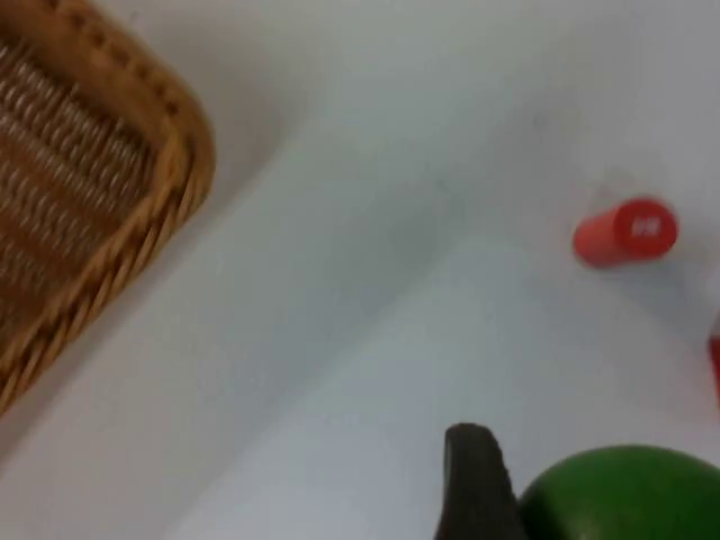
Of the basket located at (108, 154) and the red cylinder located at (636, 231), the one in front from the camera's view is the red cylinder.
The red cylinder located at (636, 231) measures twenty-six millimetres across.
